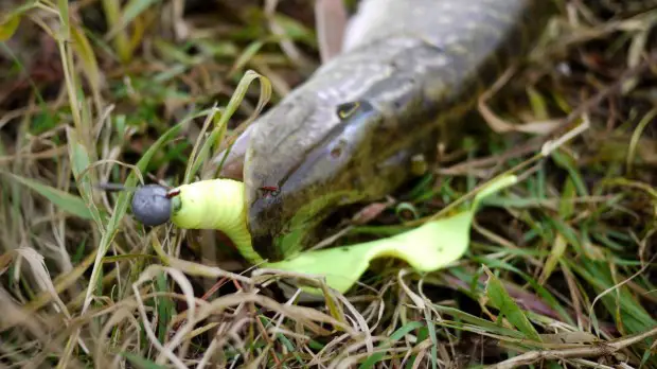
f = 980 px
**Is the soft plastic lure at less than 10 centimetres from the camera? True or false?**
False

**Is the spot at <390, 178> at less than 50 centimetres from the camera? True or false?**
True

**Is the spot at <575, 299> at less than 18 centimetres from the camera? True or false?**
False

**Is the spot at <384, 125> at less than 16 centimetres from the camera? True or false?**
False

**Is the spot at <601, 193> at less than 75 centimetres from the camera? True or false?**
True

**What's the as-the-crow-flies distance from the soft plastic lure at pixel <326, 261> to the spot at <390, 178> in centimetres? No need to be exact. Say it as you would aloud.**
Four centimetres

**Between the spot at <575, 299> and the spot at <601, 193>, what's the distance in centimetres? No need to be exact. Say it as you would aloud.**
Six centimetres

